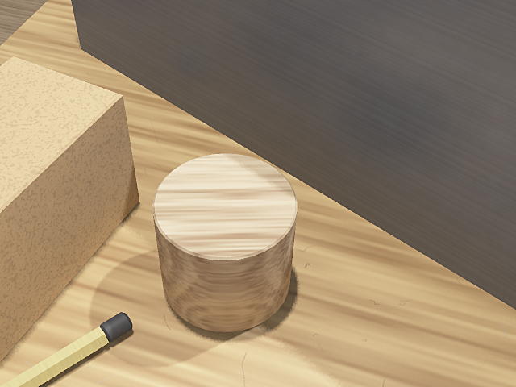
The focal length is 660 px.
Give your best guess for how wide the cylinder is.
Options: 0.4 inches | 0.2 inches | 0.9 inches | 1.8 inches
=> 1.8 inches
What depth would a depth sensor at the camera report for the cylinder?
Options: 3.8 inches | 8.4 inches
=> 8.4 inches
